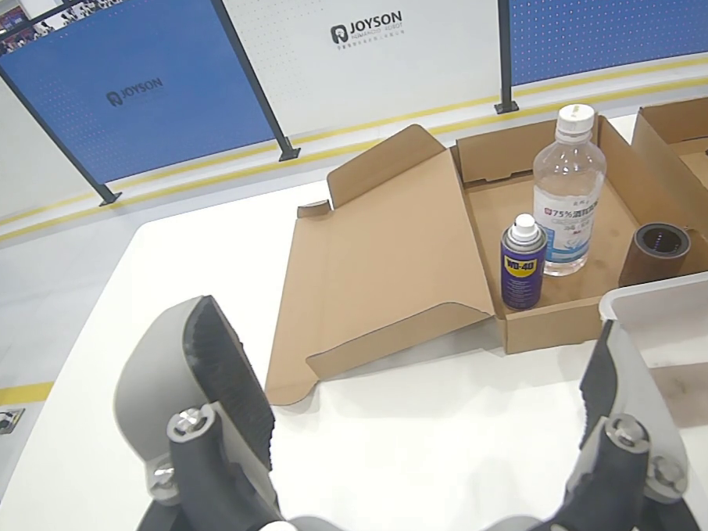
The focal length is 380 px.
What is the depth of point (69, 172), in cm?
274.3
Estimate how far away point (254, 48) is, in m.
2.12
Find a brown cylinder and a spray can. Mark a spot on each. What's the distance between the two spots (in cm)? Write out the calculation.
Brown cylinder: pixel (657, 252), depth ≈ 37.3 cm
Spray can: pixel (522, 249), depth ≈ 35.4 cm
Gap in the image plane ≈ 14.5 cm
Depth gap = 37.3 - 35.4 = 1.9 cm
Distance = √(gap in the image plane² + depth gap²) = √(14.5² + 1.9²) = 14.6 cm
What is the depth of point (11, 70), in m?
2.09
